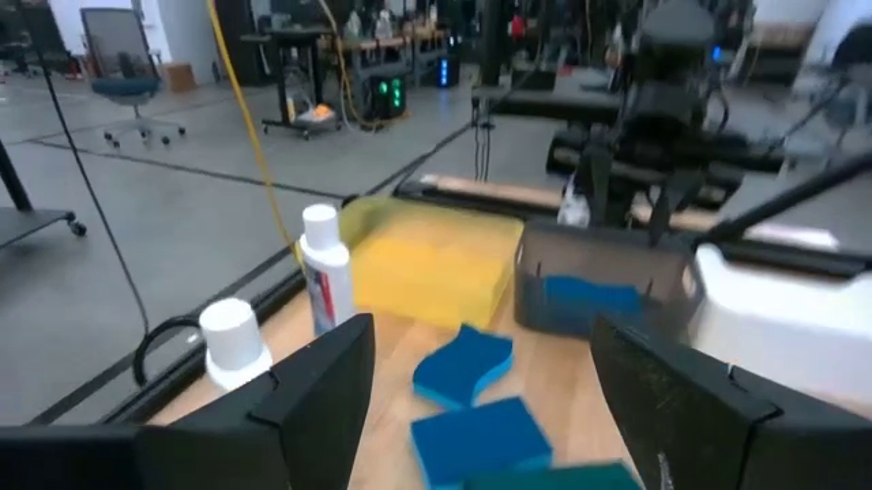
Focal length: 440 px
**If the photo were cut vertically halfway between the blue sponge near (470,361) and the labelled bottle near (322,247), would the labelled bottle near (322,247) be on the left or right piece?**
left

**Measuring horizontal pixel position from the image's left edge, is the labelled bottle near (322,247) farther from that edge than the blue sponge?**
no

